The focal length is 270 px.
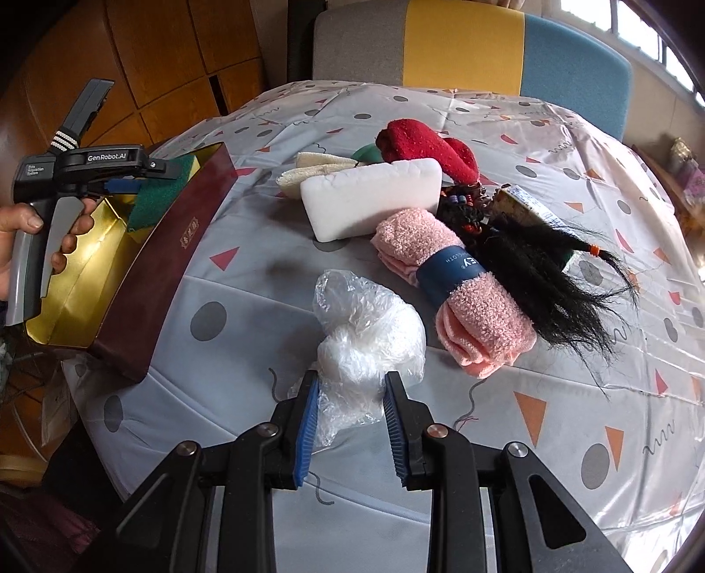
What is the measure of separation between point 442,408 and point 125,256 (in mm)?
367

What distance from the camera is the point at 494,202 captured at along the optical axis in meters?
0.173

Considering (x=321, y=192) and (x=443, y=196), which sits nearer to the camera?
(x=321, y=192)

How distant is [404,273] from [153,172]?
0.773 ft

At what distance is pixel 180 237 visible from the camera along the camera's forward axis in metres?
0.197

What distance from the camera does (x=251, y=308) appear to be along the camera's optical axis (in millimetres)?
181

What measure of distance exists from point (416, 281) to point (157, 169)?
0.240 metres

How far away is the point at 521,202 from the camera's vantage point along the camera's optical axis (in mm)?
154

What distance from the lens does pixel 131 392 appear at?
5.81 inches

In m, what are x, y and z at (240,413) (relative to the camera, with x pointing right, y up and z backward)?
(-0.064, -0.062, -0.141)

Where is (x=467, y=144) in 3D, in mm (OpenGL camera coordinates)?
(165, 230, -306)

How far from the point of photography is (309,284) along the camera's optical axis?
18.9 cm

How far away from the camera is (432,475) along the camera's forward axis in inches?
2.49

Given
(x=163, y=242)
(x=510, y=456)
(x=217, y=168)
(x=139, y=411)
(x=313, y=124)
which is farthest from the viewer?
(x=313, y=124)

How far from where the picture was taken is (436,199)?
6.99 inches

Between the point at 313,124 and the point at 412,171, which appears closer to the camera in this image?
the point at 412,171

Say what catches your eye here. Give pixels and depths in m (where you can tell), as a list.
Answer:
- white foam block (370,199): 0.174 m
- maroon-sided box (146,273): 0.157 m
- sponge (154,199): 0.204 m
- white patterned cloth (551,419): 0.122 m
- crumpled clear plastic bag (366,335)

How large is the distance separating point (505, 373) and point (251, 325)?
16.7cm
